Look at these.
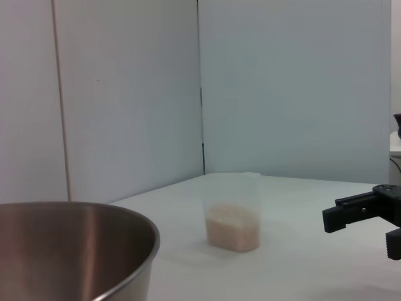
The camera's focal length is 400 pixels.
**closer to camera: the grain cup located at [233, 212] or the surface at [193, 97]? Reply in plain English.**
Of the grain cup located at [233, 212] and the surface at [193, 97], nearest the camera position is the grain cup located at [233, 212].

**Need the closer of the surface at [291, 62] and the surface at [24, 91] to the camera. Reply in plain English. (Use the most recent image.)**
Comparing the surface at [291, 62] and the surface at [24, 91], the smaller distance from the camera belongs to the surface at [24, 91].

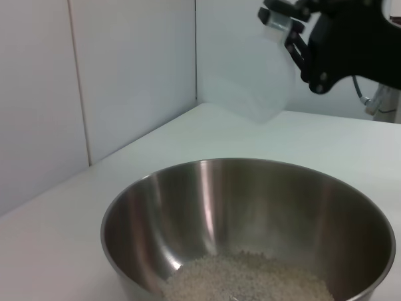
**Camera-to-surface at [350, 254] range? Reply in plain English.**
The depth of the surface at [350, 254] is 13.2 in.

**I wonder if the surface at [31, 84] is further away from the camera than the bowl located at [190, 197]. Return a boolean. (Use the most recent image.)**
true

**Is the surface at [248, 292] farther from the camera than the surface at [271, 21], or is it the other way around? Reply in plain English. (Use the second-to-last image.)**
Of the pair the surface at [248, 292] and the surface at [271, 21], the one farther out is the surface at [271, 21].

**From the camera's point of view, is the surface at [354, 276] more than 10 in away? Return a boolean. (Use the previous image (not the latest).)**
true

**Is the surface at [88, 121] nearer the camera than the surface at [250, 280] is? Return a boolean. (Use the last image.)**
false

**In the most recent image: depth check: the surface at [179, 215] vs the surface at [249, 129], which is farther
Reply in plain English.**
Depth comparison of the surface at [179, 215] and the surface at [249, 129]: the farther is the surface at [249, 129].

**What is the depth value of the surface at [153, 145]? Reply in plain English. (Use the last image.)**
Relative to the camera, the surface at [153, 145] sits at a depth of 27.2 in.

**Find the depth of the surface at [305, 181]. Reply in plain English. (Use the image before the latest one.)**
Relative to the camera, the surface at [305, 181] sits at a depth of 31.2 in.

